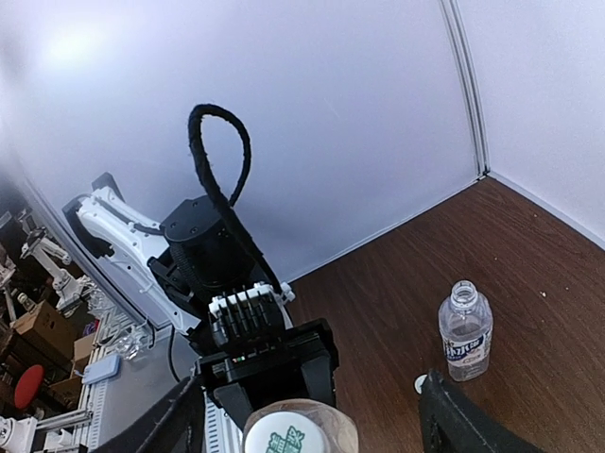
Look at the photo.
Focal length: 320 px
How far does the white cap at x=278, y=429 lie from the point of view of this shot, in inches? A rough figure will do.
about 4 inches
Does the white cap at x=278, y=429 appear on the right-hand side relative to the gripper?
no
